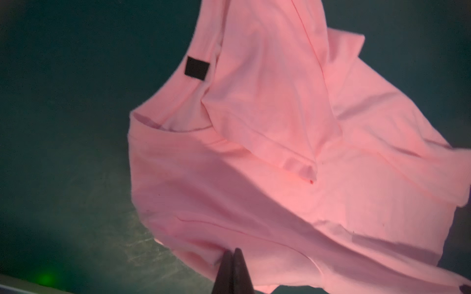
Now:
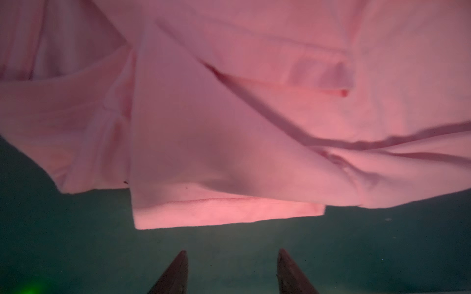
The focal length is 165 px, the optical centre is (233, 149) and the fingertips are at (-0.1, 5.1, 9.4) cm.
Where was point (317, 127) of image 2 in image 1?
[293, 197]
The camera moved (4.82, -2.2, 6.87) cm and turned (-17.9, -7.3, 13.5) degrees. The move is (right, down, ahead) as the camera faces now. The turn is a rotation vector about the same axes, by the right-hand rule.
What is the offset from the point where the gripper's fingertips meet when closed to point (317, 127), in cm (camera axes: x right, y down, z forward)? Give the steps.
Same point in image 1: (293, 197)
Lens distortion: small
Corrected for the turn = (293, 197) rotated by (17.9, 7.3, -13.5) degrees = (320, 128)
Shift in x = 320 - 317 = 3 px, too small to triangulate
Depth by eye ~ 13.2 cm
Right of the camera = (x - centre x) * depth / focal length = (317 - 233) * 13.2 / 165 = 6.7 cm
Down from the camera = (y - centre y) * depth / focal length = (127 - 149) * 13.2 / 165 = -1.8 cm
Offset = (right, down, depth) - fingertips = (6.7, -1.8, 13.2) - (-0.1, 5.1, 9.4) = (6.8, -6.9, 3.8) cm
Between the fingers? no
